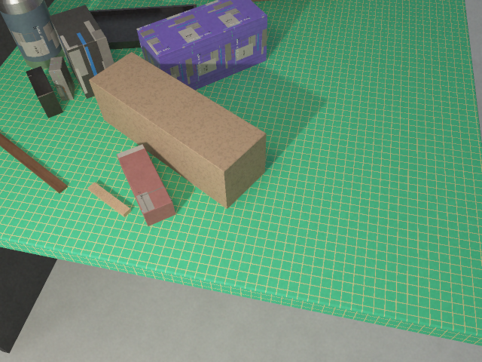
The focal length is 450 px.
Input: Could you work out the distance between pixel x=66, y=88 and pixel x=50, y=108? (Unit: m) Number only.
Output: 0.040
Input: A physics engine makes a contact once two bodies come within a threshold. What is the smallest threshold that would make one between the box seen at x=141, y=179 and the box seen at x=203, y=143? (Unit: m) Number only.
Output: 0.008
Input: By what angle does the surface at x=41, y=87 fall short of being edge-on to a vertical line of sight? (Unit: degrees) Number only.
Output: 90
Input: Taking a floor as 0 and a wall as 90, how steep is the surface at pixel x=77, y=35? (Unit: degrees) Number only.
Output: 0
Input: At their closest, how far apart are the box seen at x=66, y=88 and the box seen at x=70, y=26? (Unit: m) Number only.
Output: 0.007
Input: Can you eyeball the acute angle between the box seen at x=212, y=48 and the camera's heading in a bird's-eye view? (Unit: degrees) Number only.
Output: 61
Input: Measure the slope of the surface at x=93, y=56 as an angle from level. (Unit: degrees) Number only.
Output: 90
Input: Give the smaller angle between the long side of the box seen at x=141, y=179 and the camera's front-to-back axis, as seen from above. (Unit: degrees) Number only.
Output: 25
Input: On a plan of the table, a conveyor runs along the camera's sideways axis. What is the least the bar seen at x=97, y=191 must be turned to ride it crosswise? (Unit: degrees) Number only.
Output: 50
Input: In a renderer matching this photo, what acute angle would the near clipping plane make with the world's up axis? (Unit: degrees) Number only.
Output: 54
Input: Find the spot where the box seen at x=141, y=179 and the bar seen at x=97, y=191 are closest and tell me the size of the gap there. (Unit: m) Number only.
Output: 0.011
